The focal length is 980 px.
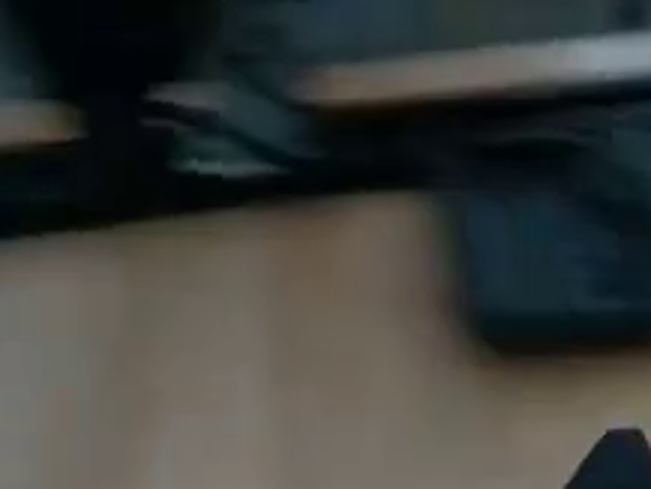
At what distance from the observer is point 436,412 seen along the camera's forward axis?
351 millimetres

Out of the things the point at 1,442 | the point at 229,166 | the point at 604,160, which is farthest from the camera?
the point at 229,166

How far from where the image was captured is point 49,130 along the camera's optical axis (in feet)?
1.926

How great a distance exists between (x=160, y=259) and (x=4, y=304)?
66mm

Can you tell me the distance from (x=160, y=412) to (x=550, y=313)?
14.8 cm

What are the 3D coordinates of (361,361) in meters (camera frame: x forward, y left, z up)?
(0.385, -0.015, -0.046)

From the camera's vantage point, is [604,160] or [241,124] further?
[241,124]

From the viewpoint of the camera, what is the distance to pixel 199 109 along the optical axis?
0.531 metres

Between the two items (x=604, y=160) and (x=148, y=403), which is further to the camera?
(x=604, y=160)

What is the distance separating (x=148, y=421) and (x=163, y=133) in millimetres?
181

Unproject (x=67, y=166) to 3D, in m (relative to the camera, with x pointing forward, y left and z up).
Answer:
(0.528, 0.122, 0.037)

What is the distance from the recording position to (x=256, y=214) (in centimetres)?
50.3

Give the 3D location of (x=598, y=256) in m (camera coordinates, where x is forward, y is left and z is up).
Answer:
(0.402, -0.115, -0.005)

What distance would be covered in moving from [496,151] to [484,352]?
0.482 ft

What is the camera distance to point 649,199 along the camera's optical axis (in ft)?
1.374

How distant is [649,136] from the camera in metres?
0.471

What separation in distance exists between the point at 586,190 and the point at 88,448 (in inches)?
9.52

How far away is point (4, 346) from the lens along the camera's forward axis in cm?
43.2

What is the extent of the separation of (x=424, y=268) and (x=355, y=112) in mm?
142

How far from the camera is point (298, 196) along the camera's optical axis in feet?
1.669

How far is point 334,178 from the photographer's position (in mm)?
506

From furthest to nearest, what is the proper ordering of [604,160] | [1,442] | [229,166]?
[229,166] > [604,160] > [1,442]

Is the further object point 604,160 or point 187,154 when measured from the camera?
point 187,154
